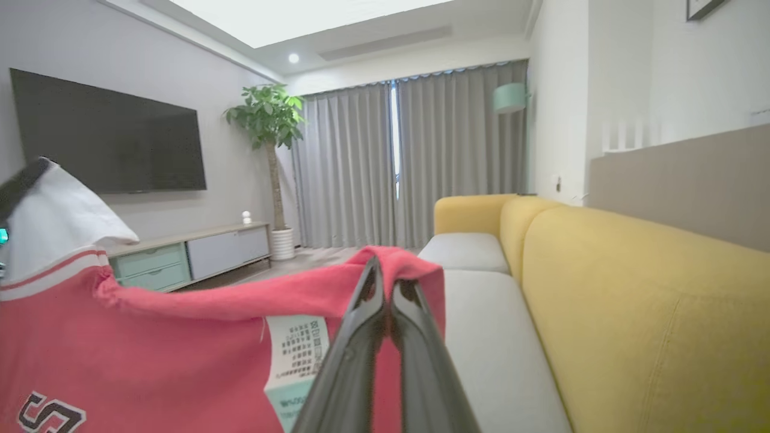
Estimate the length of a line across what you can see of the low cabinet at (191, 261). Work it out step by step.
True span ≈ 36.9 cm
Edges: (187, 235), (195, 281)
Span in the image = sqrt((195 - 187)^2 + (281 - 235)^2) = 47 px
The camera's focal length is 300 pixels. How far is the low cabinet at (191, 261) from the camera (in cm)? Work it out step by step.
Distance = focal length * true span / span in the image = 300 * 36.9 / 47 = 235.5 cm
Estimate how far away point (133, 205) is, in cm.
213.7
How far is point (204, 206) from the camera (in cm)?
273.1
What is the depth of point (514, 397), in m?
0.61
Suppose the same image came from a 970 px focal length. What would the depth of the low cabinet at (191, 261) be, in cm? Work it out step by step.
Distance = focal length * true span / span in the image = 970 * 36.9 / 47 = 761.6 cm
